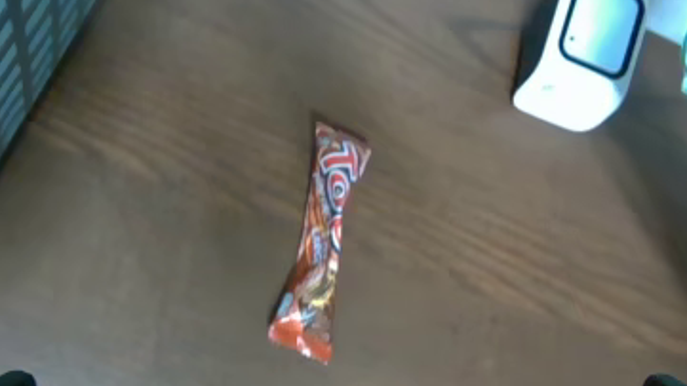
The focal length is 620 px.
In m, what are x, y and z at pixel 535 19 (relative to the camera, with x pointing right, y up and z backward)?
(0.190, 0.172, -0.616)

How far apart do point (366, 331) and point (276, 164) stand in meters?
0.151

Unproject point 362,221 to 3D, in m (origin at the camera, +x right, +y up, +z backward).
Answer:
(0.015, -0.023, -0.508)

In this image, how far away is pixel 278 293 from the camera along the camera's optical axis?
0.470 metres

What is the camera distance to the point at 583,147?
601 millimetres

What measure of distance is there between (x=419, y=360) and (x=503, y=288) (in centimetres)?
10.0

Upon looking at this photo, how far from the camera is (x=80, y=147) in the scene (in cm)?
45.9

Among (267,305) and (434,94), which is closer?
(267,305)

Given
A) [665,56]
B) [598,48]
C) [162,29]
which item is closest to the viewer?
[162,29]

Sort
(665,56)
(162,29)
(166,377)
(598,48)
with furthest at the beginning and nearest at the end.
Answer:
1. (665,56)
2. (598,48)
3. (162,29)
4. (166,377)

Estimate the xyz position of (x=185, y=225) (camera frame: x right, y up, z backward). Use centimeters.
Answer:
(-11.9, -2.4, -46.5)

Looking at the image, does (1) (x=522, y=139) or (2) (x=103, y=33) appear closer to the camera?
(2) (x=103, y=33)

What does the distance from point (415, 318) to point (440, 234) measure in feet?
0.247

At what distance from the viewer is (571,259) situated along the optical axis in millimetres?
557

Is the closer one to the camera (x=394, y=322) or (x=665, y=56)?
(x=394, y=322)

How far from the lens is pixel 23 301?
416mm

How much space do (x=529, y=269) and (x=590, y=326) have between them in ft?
0.239

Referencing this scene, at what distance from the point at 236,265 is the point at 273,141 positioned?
0.352 feet

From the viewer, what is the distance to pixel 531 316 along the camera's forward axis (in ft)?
1.727

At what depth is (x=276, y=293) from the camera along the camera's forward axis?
0.469 m

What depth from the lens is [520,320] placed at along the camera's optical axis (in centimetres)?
52.3

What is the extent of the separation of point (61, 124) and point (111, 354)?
0.176 meters

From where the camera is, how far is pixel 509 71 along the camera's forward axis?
0.604 m
